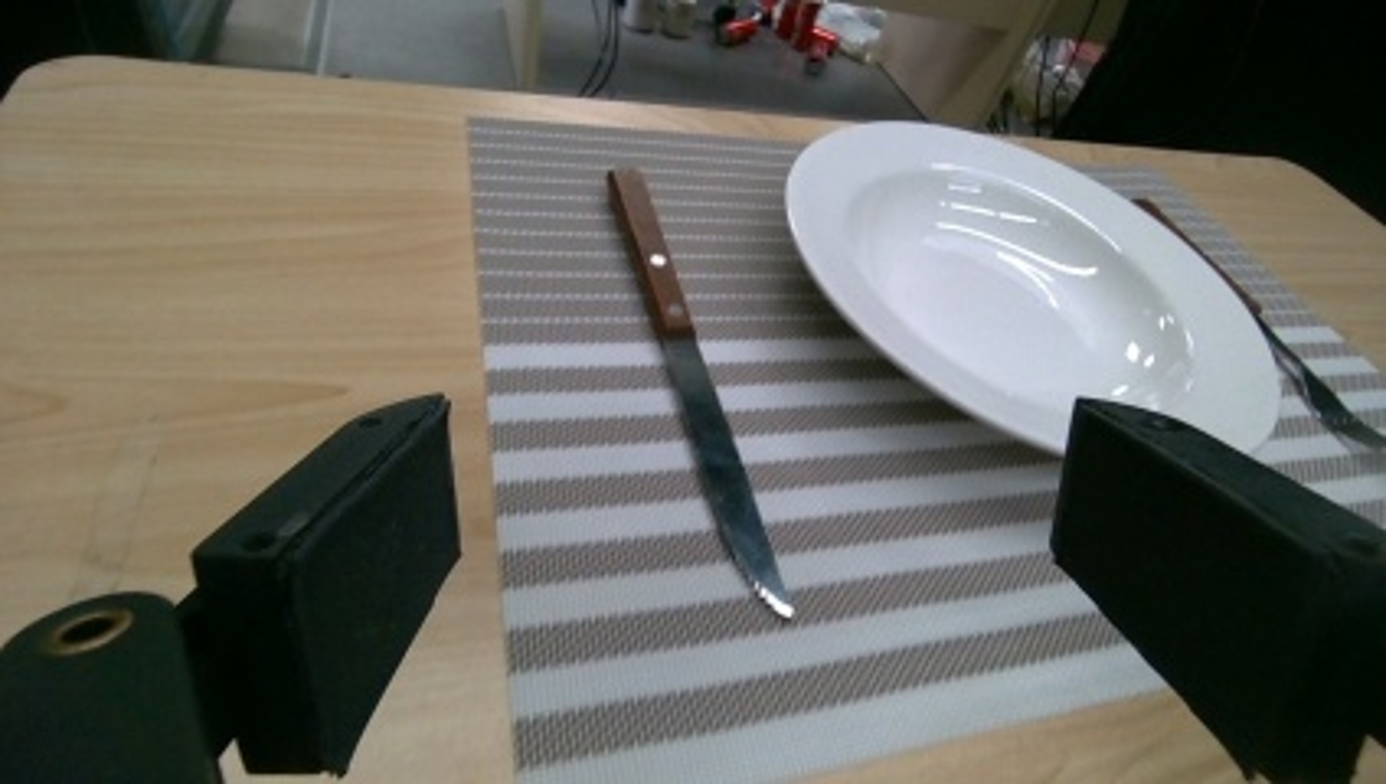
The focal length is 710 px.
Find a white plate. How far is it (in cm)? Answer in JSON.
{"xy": [1021, 269], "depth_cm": 33.8}
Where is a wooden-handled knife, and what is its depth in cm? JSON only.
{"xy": [694, 383], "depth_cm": 25.1}
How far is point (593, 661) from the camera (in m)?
0.184
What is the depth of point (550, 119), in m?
0.352
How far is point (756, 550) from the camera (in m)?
0.214
